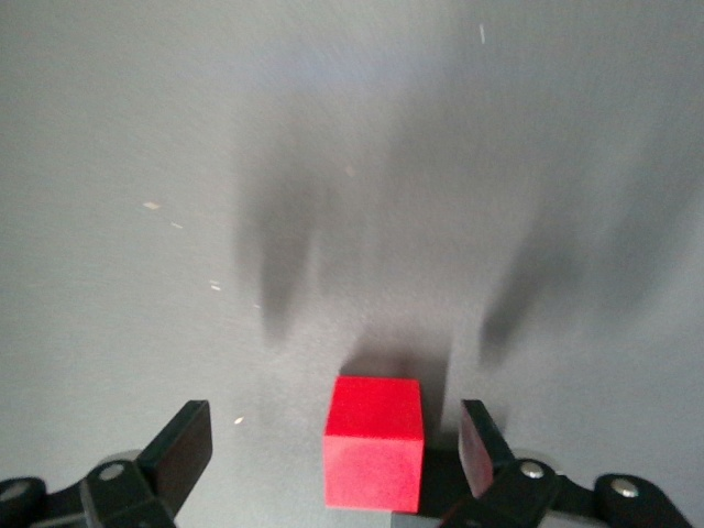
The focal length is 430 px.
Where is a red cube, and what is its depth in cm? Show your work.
Pixel: (374, 458)
Opposite edges: (322, 440), (424, 446)
Size in pixels = √((424 - 322)² + (446 - 440)²) = 102 px
Actual size ≈ 3.5 cm
Depth = focal length · actual size / size in pixels = 430 · 3.5 / 102 = 14.8 cm
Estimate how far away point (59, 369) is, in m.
0.201
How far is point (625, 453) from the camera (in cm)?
17.7
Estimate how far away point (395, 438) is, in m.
0.146
